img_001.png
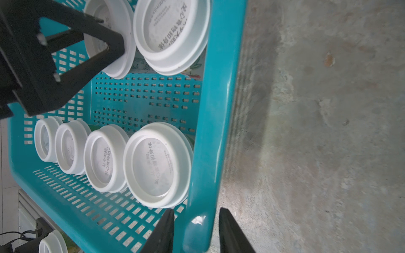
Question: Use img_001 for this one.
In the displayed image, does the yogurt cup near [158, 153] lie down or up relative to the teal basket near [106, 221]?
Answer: up

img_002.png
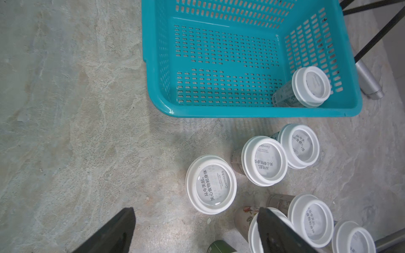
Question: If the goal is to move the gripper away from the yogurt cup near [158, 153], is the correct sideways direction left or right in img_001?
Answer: right

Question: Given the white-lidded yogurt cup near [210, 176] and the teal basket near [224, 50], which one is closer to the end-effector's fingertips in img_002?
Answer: the white-lidded yogurt cup

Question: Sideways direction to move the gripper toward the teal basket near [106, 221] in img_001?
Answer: left

